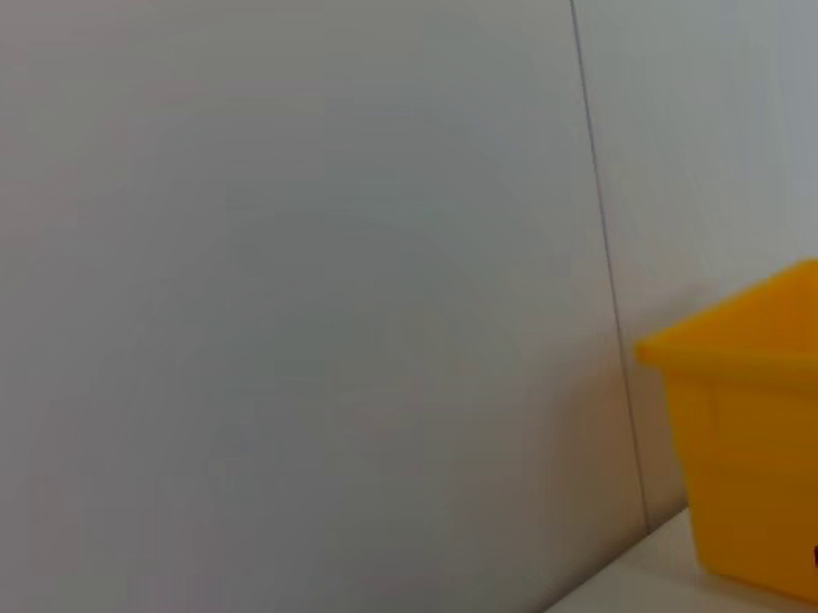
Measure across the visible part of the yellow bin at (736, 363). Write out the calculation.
Real size ≈ 12.7 cm
Edges: (727, 301), (727, 575)
Size in pixels = 575 − 301 = 274 px
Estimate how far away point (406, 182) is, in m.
0.389
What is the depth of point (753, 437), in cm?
39.3
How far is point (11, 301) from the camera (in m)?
0.296
